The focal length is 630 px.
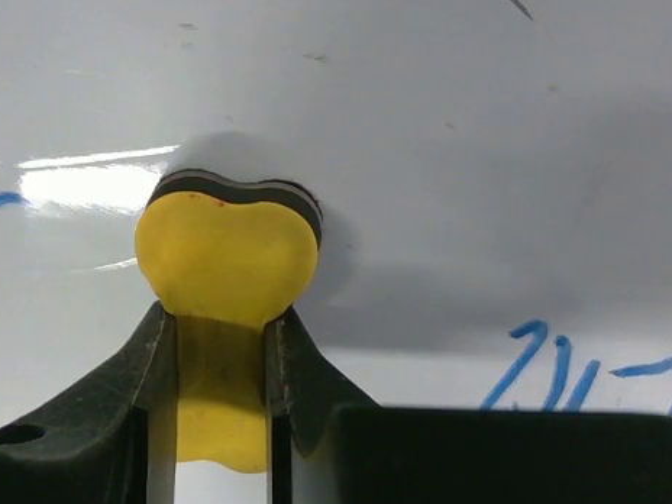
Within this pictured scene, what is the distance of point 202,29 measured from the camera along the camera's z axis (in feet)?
0.40

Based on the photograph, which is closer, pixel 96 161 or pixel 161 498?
pixel 161 498

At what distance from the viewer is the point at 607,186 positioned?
0.14 meters

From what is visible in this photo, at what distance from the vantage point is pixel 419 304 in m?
0.15

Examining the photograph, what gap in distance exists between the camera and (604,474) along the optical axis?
0.112 feet

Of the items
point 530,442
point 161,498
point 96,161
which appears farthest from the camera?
point 96,161

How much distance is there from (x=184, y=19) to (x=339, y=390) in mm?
79

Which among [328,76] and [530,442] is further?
[328,76]

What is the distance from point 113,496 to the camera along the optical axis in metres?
0.07

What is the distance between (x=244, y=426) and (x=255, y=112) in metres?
0.07

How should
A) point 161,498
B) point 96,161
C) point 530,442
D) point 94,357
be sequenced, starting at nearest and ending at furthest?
point 530,442 → point 161,498 → point 96,161 → point 94,357

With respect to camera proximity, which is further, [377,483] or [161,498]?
[161,498]

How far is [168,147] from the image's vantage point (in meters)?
0.13

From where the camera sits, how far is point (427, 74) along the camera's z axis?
0.13m

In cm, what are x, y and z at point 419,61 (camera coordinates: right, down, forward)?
(1.6, -3.8, 12.8)

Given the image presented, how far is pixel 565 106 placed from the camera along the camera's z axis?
0.13 m

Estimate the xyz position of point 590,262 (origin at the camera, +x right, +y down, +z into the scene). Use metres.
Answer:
(0.057, 0.002, 0.151)

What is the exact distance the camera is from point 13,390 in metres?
0.16

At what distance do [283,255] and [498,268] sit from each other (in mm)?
54

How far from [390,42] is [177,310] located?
69 millimetres

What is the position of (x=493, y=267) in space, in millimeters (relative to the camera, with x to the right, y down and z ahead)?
(35, 3, 150)

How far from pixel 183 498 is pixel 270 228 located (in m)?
0.10
